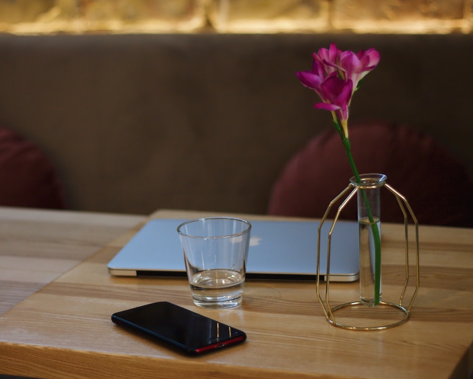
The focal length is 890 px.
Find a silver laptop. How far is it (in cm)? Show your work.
Position in the image: (263, 252)
Edges: (109, 262), (357, 251)
Size in pixels = sqrt((357 - 109)^2 + (262 - 251)^2) = 248 px
Real size: about 31.8 cm
Distance from the camera = focal length * real size / size in pixels = 890 * 31.8 / 248 = 114.1 cm
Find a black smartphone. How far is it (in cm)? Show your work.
Position in the image: (179, 327)
Edges: (113, 313), (243, 341)
Size in pixels = sqrt((243 - 113)^2 + (341 - 313)^2) = 133 px
Real size: about 13.8 cm
Distance from the camera = focal length * real size / size in pixels = 890 * 13.8 / 133 = 92.3 cm
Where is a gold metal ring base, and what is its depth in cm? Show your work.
Position in the image: (370, 310)
Edges: (327, 317), (408, 314)
Size in pixels = sqrt((408 - 327)^2 + (317 - 314)^2) = 81 px
Real size: about 8.7 cm
Distance from the camera = focal length * real size / size in pixels = 890 * 8.7 / 81 = 95.6 cm
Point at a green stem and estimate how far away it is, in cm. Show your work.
Position in the image: (370, 217)
Edges: (336, 122), (378, 303)
Size in pixels = sqrt((378 - 336)^2 + (303 - 122)^2) = 186 px
Real size: about 19.2 cm
Distance from the camera = focal length * real size / size in pixels = 890 * 19.2 / 186 = 91.9 cm
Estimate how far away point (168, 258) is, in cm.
112.5
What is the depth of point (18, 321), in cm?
98.7
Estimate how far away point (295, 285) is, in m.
1.063
